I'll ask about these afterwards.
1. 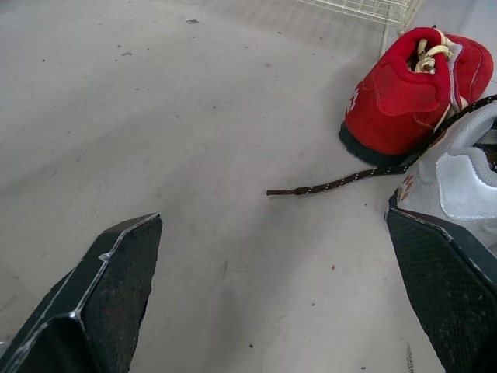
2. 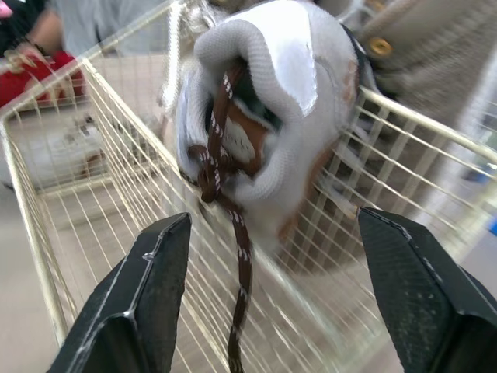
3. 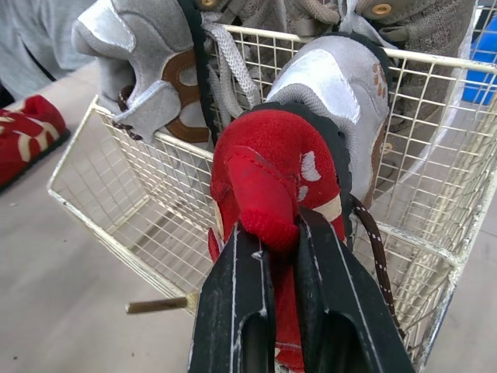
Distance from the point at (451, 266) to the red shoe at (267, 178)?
0.094 m
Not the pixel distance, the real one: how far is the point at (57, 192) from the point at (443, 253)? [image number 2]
0.328 m
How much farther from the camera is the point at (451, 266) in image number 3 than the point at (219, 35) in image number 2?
0.032 m
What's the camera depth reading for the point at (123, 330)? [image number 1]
0.070 m
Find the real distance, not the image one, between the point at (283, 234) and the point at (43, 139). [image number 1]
0.155 m
